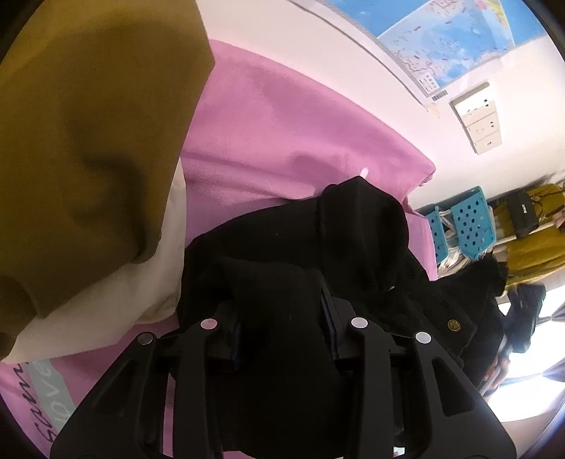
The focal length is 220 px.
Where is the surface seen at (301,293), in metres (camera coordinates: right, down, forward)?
(0.007, 0.027, 0.089)

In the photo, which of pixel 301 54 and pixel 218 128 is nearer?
pixel 301 54

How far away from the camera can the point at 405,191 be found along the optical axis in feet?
1.496

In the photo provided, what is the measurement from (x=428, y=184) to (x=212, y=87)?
596mm

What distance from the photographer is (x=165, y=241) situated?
9.9 centimetres

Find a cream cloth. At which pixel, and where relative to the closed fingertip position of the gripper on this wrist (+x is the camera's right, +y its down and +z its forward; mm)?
(105, 300), offset (-76, -4, -64)

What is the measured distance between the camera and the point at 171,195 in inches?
4.23

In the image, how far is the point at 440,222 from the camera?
696mm

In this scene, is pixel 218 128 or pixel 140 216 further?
pixel 218 128

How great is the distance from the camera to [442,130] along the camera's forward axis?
279mm

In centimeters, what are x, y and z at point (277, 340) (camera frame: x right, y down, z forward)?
(-0.3, 4.0, 7.3)

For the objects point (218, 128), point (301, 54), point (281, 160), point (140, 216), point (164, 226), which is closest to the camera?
point (140, 216)

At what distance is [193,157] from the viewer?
20.9 cm

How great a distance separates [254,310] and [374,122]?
0.301 metres

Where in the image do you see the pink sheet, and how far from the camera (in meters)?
[282, 134], 0.257 meters

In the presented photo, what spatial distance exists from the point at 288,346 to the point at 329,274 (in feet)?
0.432

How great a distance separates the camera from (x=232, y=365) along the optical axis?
0.204 ft

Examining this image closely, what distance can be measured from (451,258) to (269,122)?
2.873 ft

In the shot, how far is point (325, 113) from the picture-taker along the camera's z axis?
24.3cm
